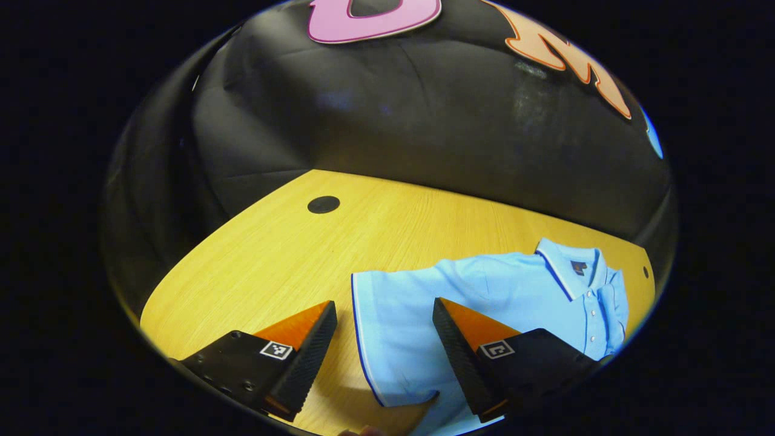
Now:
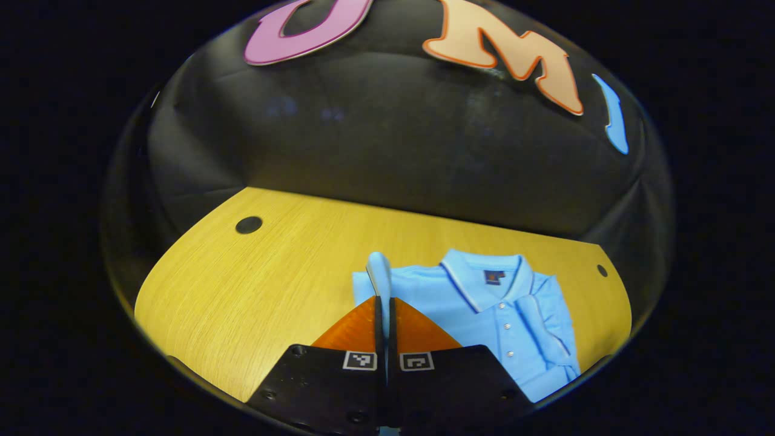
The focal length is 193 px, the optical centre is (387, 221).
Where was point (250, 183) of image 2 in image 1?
[316, 165]
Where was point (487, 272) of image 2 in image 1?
[573, 263]
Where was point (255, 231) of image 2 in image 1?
[333, 210]
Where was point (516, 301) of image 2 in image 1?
[598, 291]
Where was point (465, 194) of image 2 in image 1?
[548, 186]
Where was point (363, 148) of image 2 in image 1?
[457, 131]
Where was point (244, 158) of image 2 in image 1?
[315, 136]
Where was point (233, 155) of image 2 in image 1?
[301, 133]
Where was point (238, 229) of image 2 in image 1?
[311, 208]
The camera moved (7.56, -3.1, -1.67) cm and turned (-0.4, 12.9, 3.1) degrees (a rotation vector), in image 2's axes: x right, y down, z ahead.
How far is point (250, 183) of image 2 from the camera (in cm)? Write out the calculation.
Same point in image 1: (316, 165)
Lens distortion: too large to triangulate
Depth by eye: about 34.3 cm
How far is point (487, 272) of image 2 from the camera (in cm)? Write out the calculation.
Same point in image 1: (573, 263)
Lens distortion: too large to triangulate
Depth by eye: about 23.8 cm
